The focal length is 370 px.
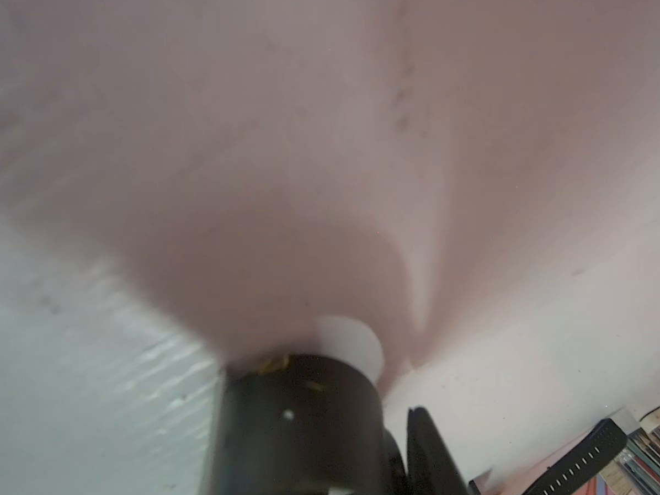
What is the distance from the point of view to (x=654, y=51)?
0.052 metres

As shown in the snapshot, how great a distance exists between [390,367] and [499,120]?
2.65 inches

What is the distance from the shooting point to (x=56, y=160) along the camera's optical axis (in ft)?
0.133

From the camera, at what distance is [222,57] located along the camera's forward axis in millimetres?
38

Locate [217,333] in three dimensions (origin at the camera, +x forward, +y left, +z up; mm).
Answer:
(69, 19, -14)

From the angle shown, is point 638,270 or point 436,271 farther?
point 638,270

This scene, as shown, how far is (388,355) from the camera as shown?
0.311 feet

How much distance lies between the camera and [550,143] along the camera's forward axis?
0.194 ft

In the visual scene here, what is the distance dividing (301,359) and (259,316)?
0.056ft

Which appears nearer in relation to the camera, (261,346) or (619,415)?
(261,346)

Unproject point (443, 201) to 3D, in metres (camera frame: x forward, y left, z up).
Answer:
(0.062, -0.020, 0.008)

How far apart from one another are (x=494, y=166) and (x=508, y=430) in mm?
187

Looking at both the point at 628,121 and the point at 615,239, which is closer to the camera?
the point at 628,121

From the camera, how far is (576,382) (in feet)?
0.591

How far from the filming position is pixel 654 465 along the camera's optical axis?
43.5 cm

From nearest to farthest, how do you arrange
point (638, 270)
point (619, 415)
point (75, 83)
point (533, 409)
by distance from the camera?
1. point (75, 83)
2. point (638, 270)
3. point (533, 409)
4. point (619, 415)

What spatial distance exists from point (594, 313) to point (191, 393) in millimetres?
127

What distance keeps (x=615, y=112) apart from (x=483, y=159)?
26mm

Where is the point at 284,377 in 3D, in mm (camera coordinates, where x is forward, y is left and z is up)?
(77, 9, -24)

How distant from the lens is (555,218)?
7.6 centimetres

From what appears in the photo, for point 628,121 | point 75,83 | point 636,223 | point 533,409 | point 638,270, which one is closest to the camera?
point 75,83

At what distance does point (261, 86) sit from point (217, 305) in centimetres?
3.6

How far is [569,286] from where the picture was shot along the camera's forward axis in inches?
3.98
